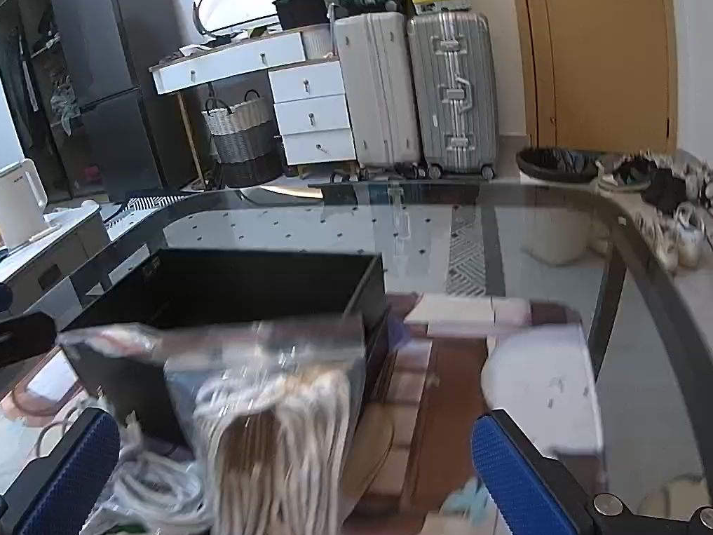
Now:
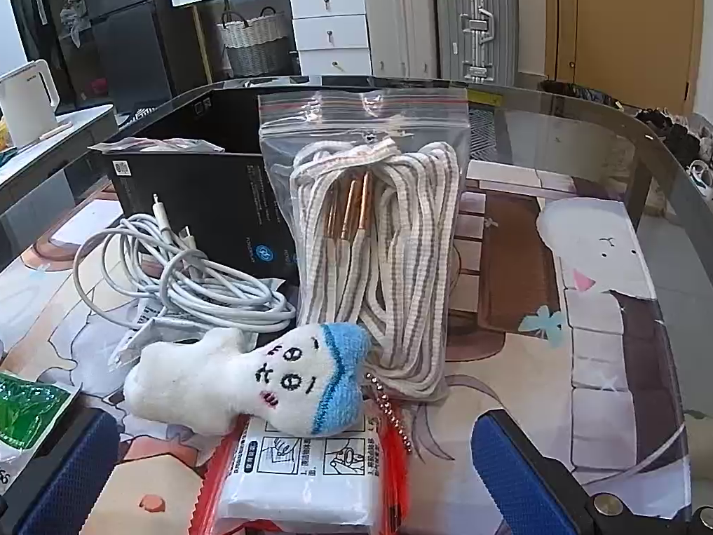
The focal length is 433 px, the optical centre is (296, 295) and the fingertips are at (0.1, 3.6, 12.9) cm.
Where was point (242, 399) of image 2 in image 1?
out of view
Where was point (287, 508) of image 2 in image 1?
out of view
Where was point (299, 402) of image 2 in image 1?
out of view
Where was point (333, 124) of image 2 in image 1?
[231, 359]
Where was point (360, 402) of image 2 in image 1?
out of view
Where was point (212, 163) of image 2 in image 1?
[143, 366]
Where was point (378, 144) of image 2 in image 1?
[270, 384]
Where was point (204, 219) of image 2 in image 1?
[146, 407]
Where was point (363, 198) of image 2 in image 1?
[257, 436]
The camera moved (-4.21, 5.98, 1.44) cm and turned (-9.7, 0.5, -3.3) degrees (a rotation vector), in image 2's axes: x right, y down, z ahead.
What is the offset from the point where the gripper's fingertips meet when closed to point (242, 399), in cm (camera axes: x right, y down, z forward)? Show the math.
Match in image 1: out of view, so can't triangulate
Estimated depth ≈ 13.6 cm
Right of the camera = (x - centre x) × depth / focal length = (242 - 296) × 13.6 / 433 = -1.7 cm
Down from the camera = (y - centre y) × depth / focal length = (399 - 295) × 13.6 / 433 = 3.3 cm
From the fingertips = (right, down, depth) - fingertips = (-1.7, 3.3, 13.6) - (0.1, 3.6, 12.9) = (-1.8, -0.3, 0.7) cm
Is that point where the fingertips would close? maybe
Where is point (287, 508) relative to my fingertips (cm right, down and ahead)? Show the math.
Match in image 1: out of view, so can't triangulate
Estimated depth ≈ 11.5 cm
Right of the camera ≈ -0.3 cm
Down from the camera ≈ 6.2 cm
From the fingertips = (right, down, depth) - fingertips = (-0.3, 6.2, 11.5) - (0.1, 3.6, 12.9) = (-0.4, 2.6, -1.4) cm
Is that point where the fingertips would close? no
